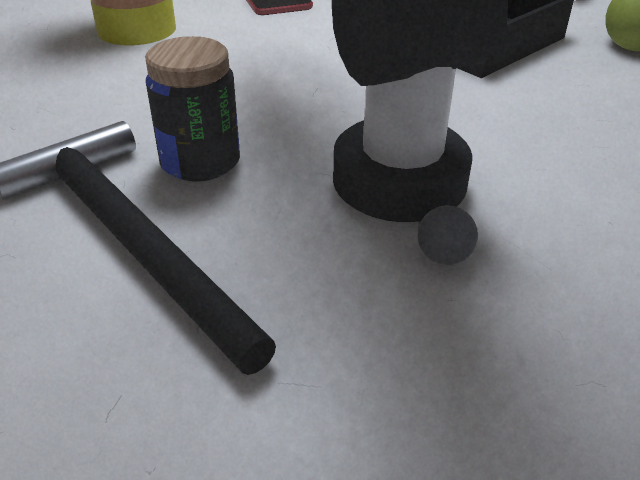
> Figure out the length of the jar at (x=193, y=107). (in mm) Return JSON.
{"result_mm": 109}
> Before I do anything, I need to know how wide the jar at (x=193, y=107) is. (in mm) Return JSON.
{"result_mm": 63}
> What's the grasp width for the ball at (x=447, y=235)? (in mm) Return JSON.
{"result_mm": 39}
